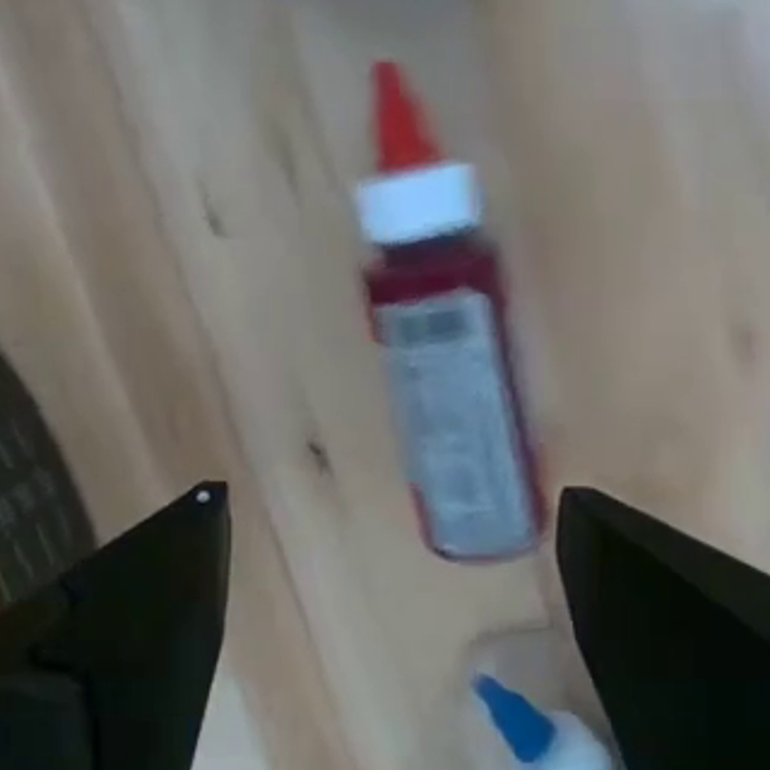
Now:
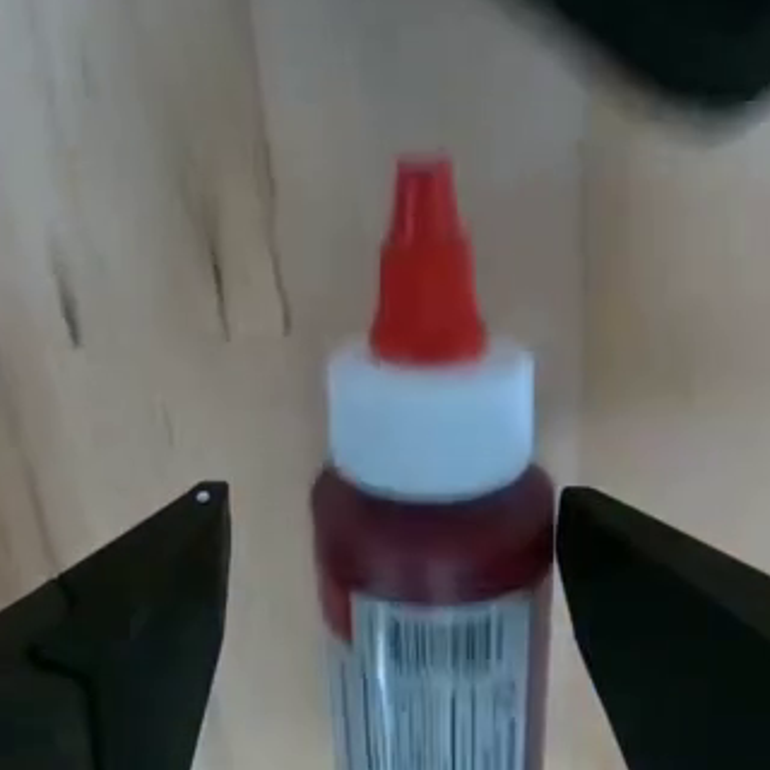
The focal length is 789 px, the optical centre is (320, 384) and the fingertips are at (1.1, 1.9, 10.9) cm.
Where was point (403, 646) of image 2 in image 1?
[412, 332]
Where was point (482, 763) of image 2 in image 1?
[477, 410]
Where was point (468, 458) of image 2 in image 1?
[438, 210]
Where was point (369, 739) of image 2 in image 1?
[413, 411]
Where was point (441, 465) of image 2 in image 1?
[423, 218]
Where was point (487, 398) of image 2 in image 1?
[441, 176]
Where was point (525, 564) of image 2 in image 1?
[475, 275]
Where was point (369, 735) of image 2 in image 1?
[412, 407]
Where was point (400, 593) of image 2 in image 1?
[406, 301]
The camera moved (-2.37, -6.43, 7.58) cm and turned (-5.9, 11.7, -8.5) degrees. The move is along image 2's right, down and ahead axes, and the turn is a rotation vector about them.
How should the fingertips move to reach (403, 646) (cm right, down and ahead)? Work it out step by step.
Match in image 1: (412, 332)
Lens distortion: small
Corrected for the turn = (412, 332) rotated by (5.9, -11.7, 8.5) degrees = (264, 252)
Disparity in y = 252 - 646 = -394 px
Pixels from centre = 252 - 384 = -132 px
Depth = (focal length × move down - pixels from centre × move ahead) / disparity = (789 × (-6.43) - (-132) × 7.58) / (-394) = (-5073.27 - (-1000.56)) / (-394) = -4072.71 / (-394) = 10.3 cm
Right of the camera = (x - centre x) × depth / focal length = (403 - 320) × 10.3 / 789 = 1.1 cm
Down from the camera = (y - centre y) × depth / focal length = (646 - 384) × 10.3 / 789 = 3.4 cm
Offset = (right, down, depth) - fingertips = (1.1, 3.4, 10.3) - (1.1, 1.9, 10.9) = (0.0, 1.5, -0.6) cm
Between the fingers? maybe
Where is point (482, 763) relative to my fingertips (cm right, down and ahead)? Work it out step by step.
Match in image 1: (477, 410)
Lens distortion: small
Corrected for the turn = (477, 410) rotated by (5.9, -11.7, 8.5) degrees = (315, 340)
Disparity in y = 340 - 763 = -423 px
Pixels from centre = 340 - 384 = -44 px
Depth = (focal length × move down - pixels from centre × move ahead) / disparity = (789 × (-6.43) - (-44) × 7.58) / (-423) = (-5073.27 - (-333.52)) / (-423) = -4739.75 / (-423) = 11.2 cm
Right of the camera = (x - centre x) × depth / focal length = (482 - 320) × 11.2 / 789 = 2.3 cm
Down from the camera = (y - centre y) × depth / focal length = (763 - 384) × 11.2 / 789 = 5.4 cm
Offset = (right, down, depth) - fingertips = (2.3, 5.4, 11.2) - (1.1, 1.9, 10.9) = (1.2, 3.5, 0.3) cm
Between the fingers? no
